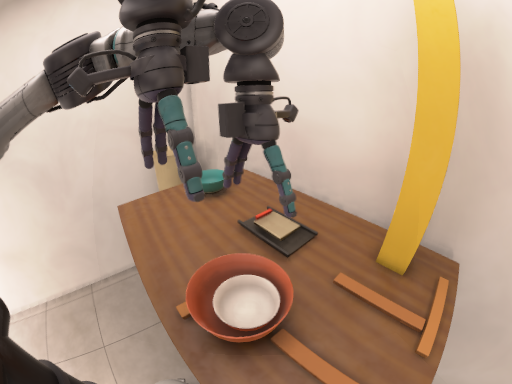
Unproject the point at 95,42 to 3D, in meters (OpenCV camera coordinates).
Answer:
(-0.174, -0.163, 0.136)

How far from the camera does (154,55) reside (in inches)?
4.11

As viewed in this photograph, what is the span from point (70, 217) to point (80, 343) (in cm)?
83.3

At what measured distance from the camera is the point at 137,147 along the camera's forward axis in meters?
1.19

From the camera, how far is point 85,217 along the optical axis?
3.462 ft

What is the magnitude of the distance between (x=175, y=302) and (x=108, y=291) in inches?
52.36

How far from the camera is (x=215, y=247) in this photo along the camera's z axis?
50.1 centimetres

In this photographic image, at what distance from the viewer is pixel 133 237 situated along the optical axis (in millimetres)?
525

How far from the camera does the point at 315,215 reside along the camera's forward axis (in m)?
0.62

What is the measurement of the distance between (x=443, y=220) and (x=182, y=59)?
2.229ft

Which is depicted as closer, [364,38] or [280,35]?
[280,35]

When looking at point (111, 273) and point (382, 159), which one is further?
point (111, 273)

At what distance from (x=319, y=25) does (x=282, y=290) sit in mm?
757

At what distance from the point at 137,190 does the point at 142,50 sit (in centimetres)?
138.5

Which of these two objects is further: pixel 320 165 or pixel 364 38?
pixel 320 165

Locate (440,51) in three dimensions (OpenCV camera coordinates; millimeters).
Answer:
(304, -232, 188)

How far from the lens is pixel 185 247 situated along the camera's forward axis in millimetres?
499

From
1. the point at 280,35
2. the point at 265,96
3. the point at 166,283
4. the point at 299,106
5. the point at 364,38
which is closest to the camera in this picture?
the point at 280,35

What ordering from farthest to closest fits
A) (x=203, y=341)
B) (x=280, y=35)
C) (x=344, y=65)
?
(x=344, y=65) > (x=203, y=341) > (x=280, y=35)

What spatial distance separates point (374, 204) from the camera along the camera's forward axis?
1.953 ft

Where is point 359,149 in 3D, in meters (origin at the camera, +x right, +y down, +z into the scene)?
(0.321, -0.132, 0.582)

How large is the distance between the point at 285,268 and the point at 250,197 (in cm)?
34.6

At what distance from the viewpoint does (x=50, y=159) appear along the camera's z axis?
0.80 meters
